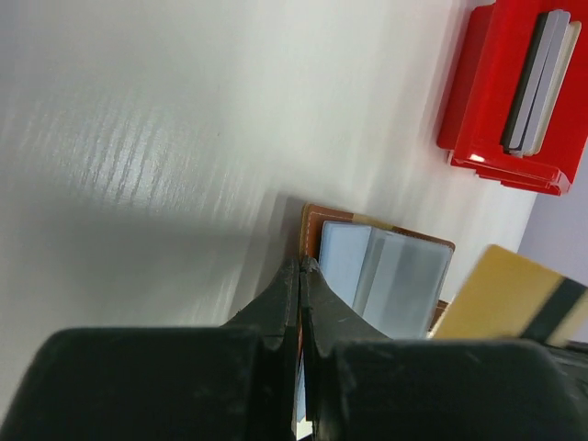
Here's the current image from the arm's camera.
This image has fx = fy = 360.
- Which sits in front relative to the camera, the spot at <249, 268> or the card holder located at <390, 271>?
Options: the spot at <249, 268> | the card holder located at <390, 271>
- the spot at <249, 268>
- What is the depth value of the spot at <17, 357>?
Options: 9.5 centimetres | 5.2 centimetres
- 9.5 centimetres
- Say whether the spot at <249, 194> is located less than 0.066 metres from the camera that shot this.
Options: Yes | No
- No
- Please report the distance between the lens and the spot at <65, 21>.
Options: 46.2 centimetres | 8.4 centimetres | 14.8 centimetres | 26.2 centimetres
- 8.4 centimetres
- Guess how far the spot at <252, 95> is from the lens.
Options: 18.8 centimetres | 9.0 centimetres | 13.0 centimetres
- 13.0 centimetres
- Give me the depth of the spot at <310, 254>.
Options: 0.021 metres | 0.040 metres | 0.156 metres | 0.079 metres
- 0.156 metres
